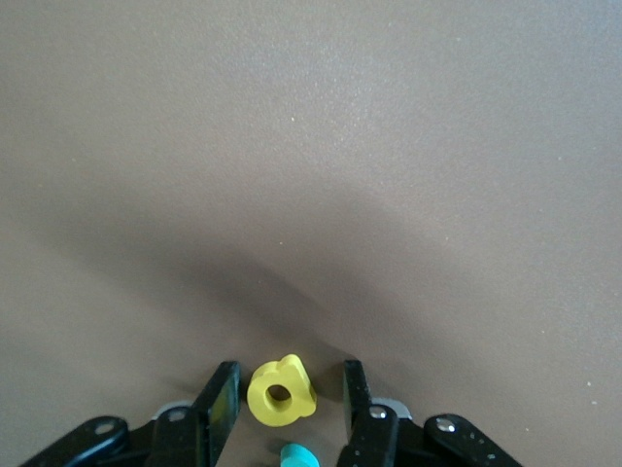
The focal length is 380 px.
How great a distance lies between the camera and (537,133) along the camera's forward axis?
14.1 centimetres

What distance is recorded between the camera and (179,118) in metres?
0.138

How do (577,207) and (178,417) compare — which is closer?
(178,417)

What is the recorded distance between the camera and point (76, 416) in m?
0.157

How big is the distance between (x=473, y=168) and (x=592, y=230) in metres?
0.055

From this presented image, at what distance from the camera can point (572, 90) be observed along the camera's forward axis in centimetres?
13.9

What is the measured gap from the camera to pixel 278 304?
0.494 ft

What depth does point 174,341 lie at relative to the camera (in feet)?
0.500

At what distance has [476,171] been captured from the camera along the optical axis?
0.143 meters

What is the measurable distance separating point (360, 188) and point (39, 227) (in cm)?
12.4

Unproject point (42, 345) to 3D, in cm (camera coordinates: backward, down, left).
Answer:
(-15.2, 4.4, 11.0)

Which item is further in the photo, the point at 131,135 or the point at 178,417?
the point at 131,135

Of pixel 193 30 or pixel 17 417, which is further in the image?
pixel 17 417

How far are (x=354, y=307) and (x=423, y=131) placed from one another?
73 millimetres

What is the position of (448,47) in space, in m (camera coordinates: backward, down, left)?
(-0.135, -0.069, -0.049)

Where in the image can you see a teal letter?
(298, 455)

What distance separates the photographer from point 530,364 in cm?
15.7

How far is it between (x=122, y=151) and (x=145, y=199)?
1.9 cm
